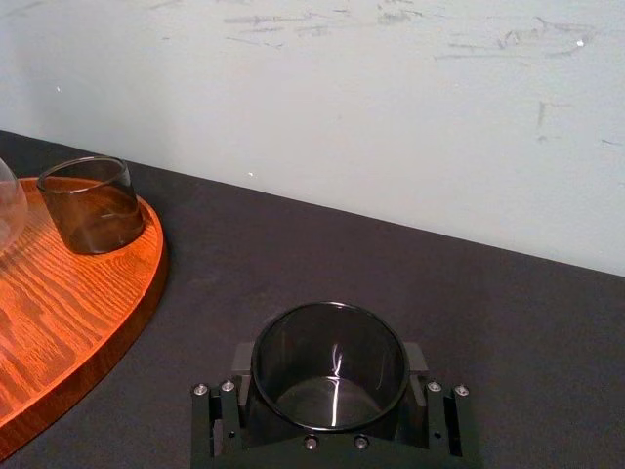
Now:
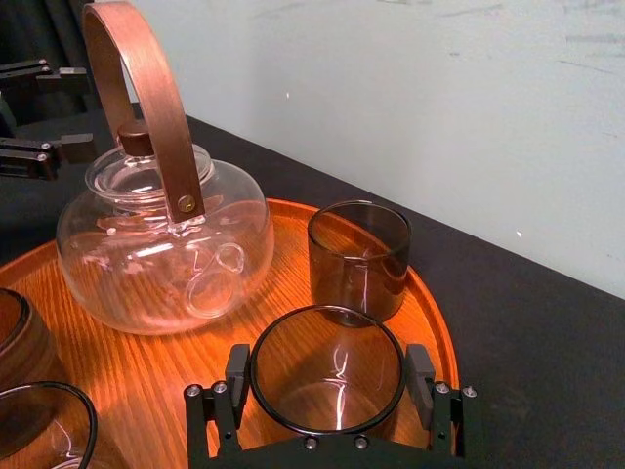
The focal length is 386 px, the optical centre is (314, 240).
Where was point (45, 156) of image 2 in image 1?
out of view
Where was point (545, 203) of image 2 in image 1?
[255, 146]
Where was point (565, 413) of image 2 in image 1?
[243, 274]
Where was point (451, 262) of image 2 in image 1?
[196, 202]
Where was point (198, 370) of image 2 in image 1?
out of view
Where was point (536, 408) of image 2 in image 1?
[224, 275]
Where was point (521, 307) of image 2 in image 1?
[239, 220]
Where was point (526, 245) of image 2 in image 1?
[257, 182]
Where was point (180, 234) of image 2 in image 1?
out of view
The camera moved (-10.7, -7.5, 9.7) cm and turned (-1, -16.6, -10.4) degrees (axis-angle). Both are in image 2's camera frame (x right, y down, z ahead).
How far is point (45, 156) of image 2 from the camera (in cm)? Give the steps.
In image 1: out of view, so can't triangulate
Depth by eye ~ 23.8 cm
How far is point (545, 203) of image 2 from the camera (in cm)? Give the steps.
In image 1: (255, 146)
Lens distortion: small
Corrected for the turn = (255, 146) rotated by (1, 16.6, 10.4) degrees = (386, 139)
Disparity in x = 386 - 545 = -159 px
Pixels from centre = 386 - 314 = 72 px
Depth = (focal length * move right - pixels from centre * move ahead) / disparity = (386 * (-10.7) - 72 * 9.7) / (-159) = (-4130.2 - 698.4) / (-159) = -4828.6 / (-159) = 30.4 cm
